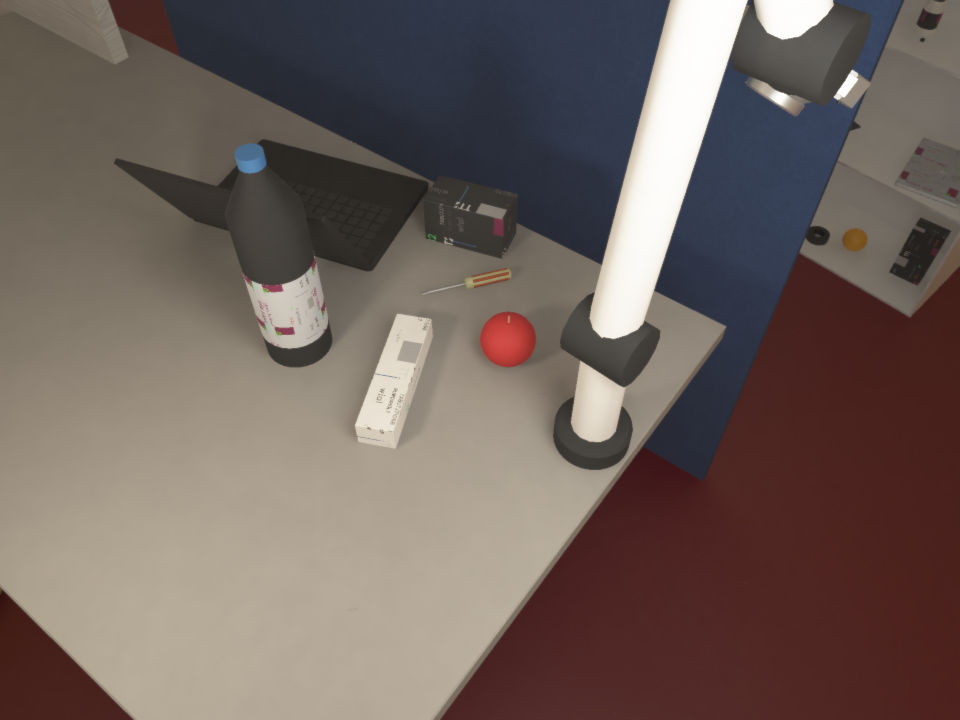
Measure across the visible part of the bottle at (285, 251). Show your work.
True span ~ 8.4 cm
Edges: (241, 266), (311, 243)
Span in the image = sqrt((311 - 241)**2 + (266 - 243)**2) = 74 px
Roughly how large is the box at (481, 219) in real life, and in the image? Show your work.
True span ~ 13.8 cm
Edges: (423, 205), (515, 228)
Span in the image = sqrt((515 - 423)**2 + (228 - 205)**2) = 95 px
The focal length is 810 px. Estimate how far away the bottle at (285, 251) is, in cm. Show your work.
Depth = focal length * true span / span in the image = 810 * 8.4 / 74 = 91.9 cm
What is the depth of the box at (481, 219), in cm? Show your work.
Depth = focal length * true span / span in the image = 810 * 13.8 / 95 = 117.7 cm
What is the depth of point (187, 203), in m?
1.152
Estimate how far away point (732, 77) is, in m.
1.159
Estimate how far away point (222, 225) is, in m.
1.220
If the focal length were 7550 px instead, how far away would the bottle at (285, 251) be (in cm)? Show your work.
Depth = focal length * true span / span in the image = 7550 * 8.4 / 74 = 857.0 cm
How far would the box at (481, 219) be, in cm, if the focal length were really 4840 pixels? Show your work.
Depth = focal length * true span / span in the image = 4840 * 13.8 / 95 = 703.1 cm
